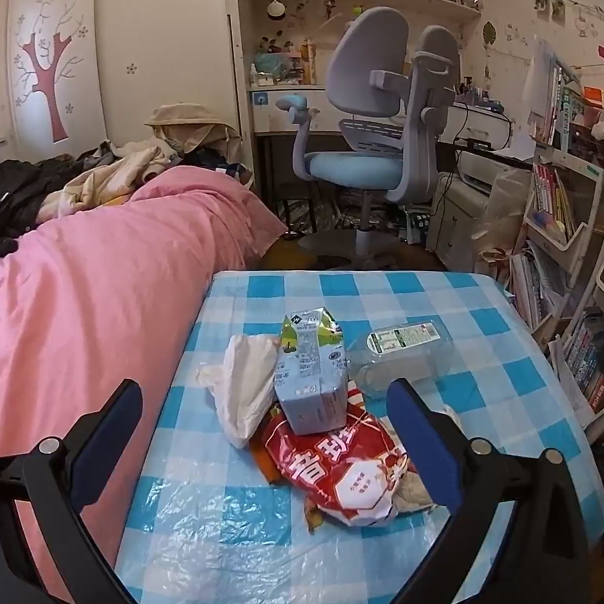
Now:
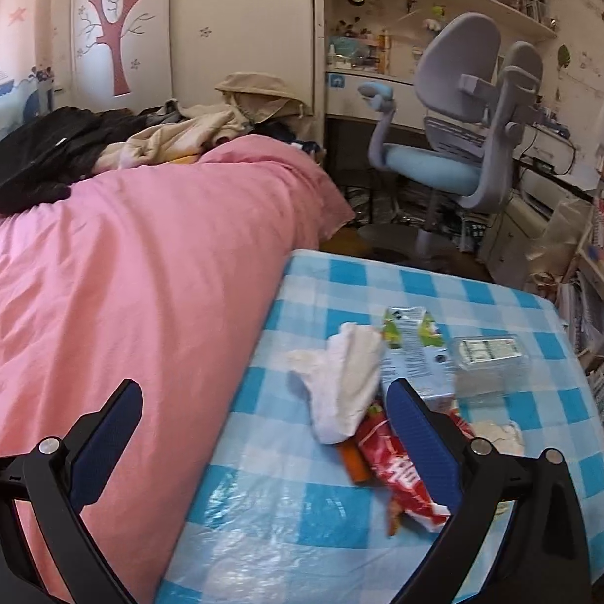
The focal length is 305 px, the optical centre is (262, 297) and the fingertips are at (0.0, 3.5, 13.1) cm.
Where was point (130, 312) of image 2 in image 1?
[64, 352]
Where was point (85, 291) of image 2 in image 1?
[28, 338]
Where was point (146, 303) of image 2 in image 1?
[76, 343]
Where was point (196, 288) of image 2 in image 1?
[118, 323]
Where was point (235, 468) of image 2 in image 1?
[161, 477]
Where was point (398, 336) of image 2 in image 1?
[295, 339]
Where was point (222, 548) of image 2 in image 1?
[155, 549]
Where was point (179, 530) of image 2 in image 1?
[120, 534]
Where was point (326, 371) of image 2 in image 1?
[223, 382]
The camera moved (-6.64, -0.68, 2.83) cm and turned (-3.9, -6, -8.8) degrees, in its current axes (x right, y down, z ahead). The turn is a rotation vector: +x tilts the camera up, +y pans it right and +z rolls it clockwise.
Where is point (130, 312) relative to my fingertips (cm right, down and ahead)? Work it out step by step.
Same point in image 1: (64, 352)
Lens distortion: too large to triangulate
Depth ≈ 29.2 cm
Right of the camera ≈ -13.5 cm
Down from the camera ≈ 1.6 cm
Offset = (right, down, depth) − fingertips = (-13.5, 1.6, 29.2) − (0.0, 3.5, 13.1) = (-13.5, -1.9, 16.1) cm
Between the fingers? no
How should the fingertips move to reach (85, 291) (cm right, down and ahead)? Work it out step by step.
Same point in image 1: (28, 338)
Lens distortion: too large to triangulate
Depth ≈ 30.3 cm
Right of the camera ≈ -20.1 cm
Down from the camera ≈ -0.6 cm
Offset = (right, down, depth) − fingertips = (-20.1, -0.6, 30.3) − (0.0, 3.5, 13.1) = (-20.1, -4.1, 17.2) cm
Between the fingers? no
